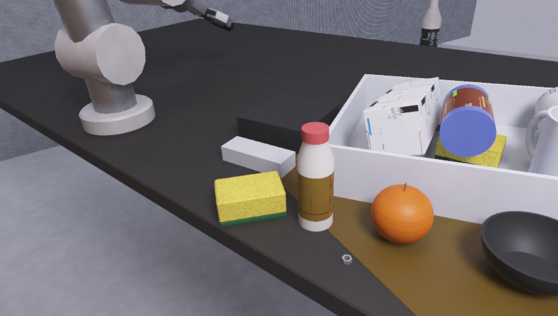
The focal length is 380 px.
The distance from the camera to the box near (284,120) is 64.1 cm.
As the crow flies, the box near (284,120) to the spot at (483,285) is 37.6 cm.
Straight-line distance, the block near (258,156) to the bowl near (523,249): 35.0 cm.
The distance from the camera to the spot at (536,288) is 34.0 cm.
The camera sees the bowl near (523,249) at a depth of 41.0 cm.
